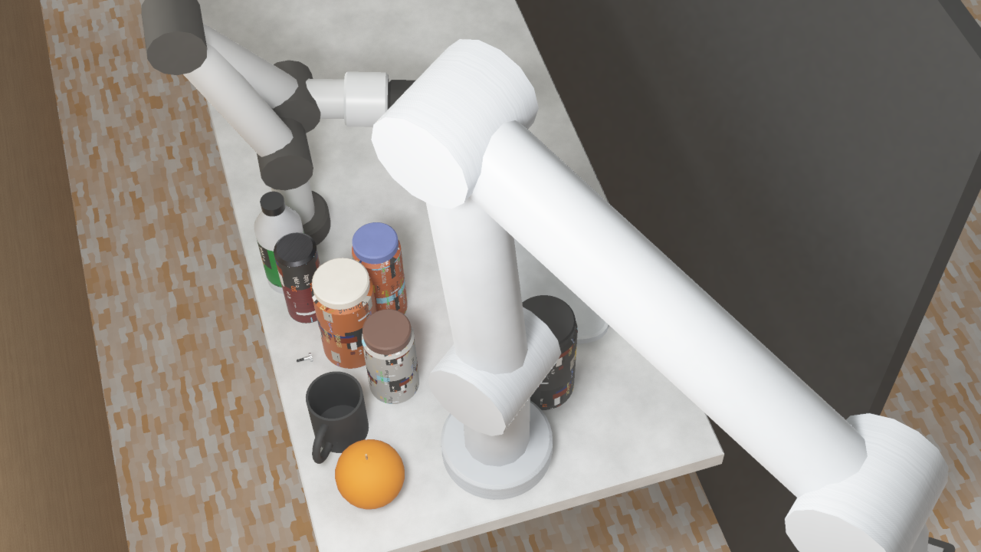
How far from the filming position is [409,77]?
6.584ft

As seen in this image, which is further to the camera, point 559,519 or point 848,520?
point 559,519

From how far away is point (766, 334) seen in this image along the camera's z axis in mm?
1922

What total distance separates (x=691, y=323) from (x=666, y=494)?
4.438 feet

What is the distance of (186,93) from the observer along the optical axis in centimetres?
303.5

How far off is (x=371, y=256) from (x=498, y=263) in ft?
1.22

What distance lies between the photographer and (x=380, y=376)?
1.62 m

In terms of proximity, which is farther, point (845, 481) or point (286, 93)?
point (286, 93)

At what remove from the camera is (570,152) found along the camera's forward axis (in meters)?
1.92

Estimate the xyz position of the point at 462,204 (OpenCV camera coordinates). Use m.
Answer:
(-0.025, -0.065, 1.211)

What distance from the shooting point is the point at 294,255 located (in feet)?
5.42

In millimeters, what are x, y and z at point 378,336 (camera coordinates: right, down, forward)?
(-133, 72, 1585)

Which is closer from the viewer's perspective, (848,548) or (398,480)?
(848,548)

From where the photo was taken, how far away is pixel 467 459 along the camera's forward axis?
1596mm

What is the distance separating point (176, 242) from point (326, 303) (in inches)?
50.41

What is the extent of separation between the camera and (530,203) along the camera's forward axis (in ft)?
3.76

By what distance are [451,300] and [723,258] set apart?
30.74 inches

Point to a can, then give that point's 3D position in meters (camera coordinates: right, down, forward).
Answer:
[297, 274], at (-0.238, -0.002, 1.659)
